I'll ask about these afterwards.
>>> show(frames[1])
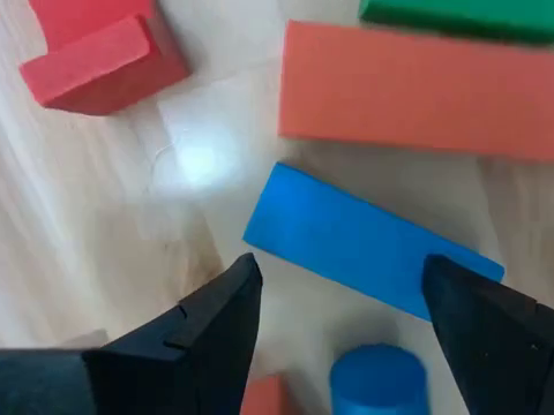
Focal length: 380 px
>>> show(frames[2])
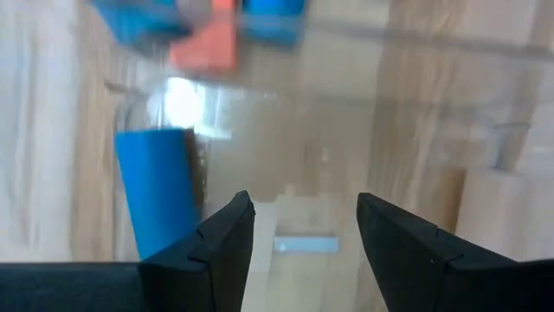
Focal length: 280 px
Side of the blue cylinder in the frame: left.
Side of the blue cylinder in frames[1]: right.
